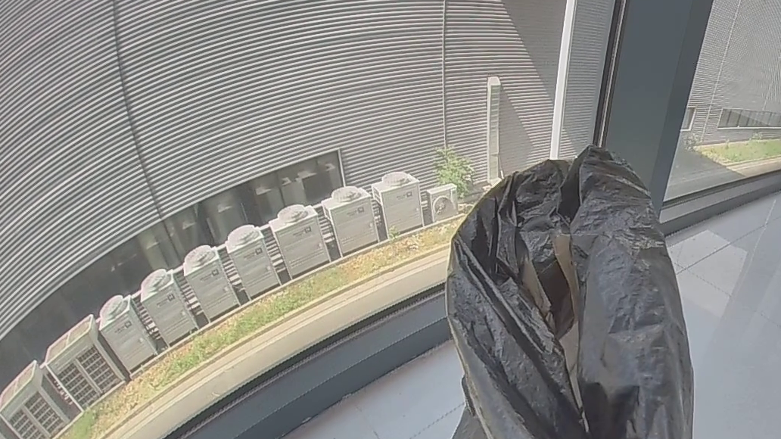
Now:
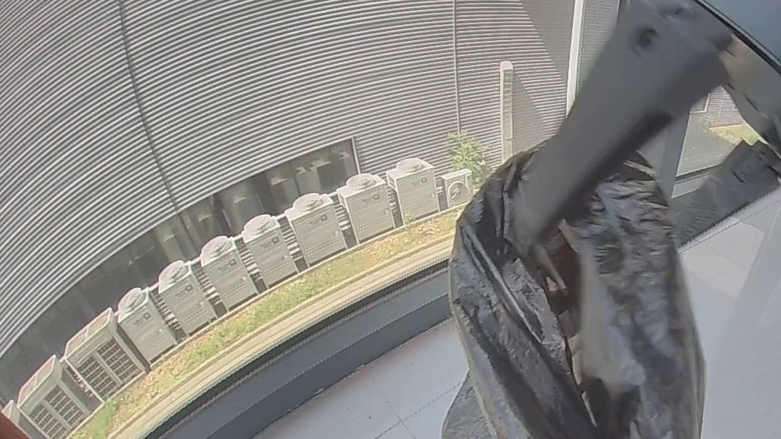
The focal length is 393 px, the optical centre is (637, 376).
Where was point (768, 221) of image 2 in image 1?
[751, 245]
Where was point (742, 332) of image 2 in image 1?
[726, 361]
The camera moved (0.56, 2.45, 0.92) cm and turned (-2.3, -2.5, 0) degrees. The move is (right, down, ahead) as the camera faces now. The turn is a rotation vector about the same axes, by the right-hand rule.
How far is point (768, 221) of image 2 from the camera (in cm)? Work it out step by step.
Same point in image 1: (751, 245)
Lens distortion: too large to triangulate
Depth ≈ 114.8 cm
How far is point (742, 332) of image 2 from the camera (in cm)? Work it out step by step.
Same point in image 1: (726, 361)
Lens distortion: small
With the camera's turn undone = (726, 361) rotated by (2.3, 2.5, 0) degrees = (744, 345)
Shift in y = 345 − 332 = 13 px
Pixels from centre = 345 − 376 = -31 px
Depth = (focal length × move down − pixels from centre × move ahead) / shift = (393 × 2.45 − (-31) × 0.92) / 13 = (962.85 − (-28.52)) / 13 = 991.37 / 13 = 76.3 cm
